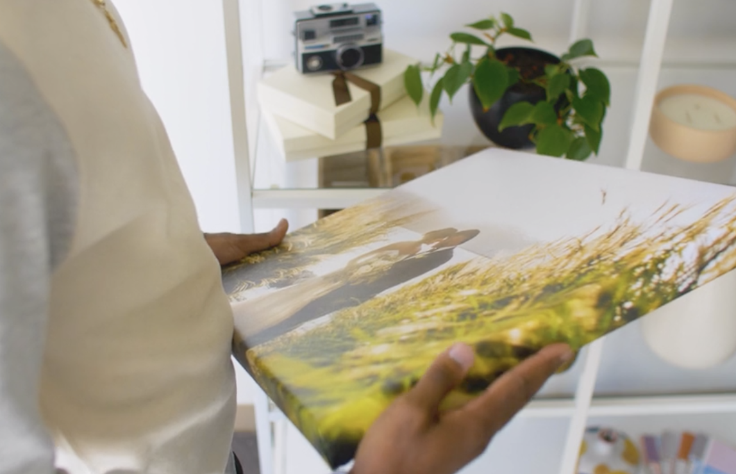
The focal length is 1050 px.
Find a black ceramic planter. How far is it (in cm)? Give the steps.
Position in the image: (508, 100)
Opposite edges: (493, 142), (535, 49)
Apparent size = sqrt((535 - 493)^2 + (142 - 49)^2) = 102 px
Physical size: about 13.8 cm
Depth = focal length * physical size / apparent size = 1050 * 13.8 / 102 = 142.1 cm
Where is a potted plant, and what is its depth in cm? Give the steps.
Position in the image: (520, 89)
Opposite edges: (410, 66), (602, 119)
Apparent size = sqrt((602 - 410)^2 + (119 - 66)^2) = 199 px
Physical size: about 26.0 cm
Depth = focal length * physical size / apparent size = 1050 * 26.0 / 199 = 137.2 cm
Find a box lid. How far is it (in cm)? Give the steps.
Position in the image: (357, 138)
Opposite edges: (276, 143), (442, 120)
Apparent size = sqrt((442 - 276)^2 + (143 - 120)^2) = 168 px
Physical size: about 22.4 cm
Depth = focal length * physical size / apparent size = 1050 * 22.4 / 168 = 140.0 cm
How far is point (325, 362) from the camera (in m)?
0.955
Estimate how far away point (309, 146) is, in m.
1.380
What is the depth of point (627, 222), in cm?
107.1
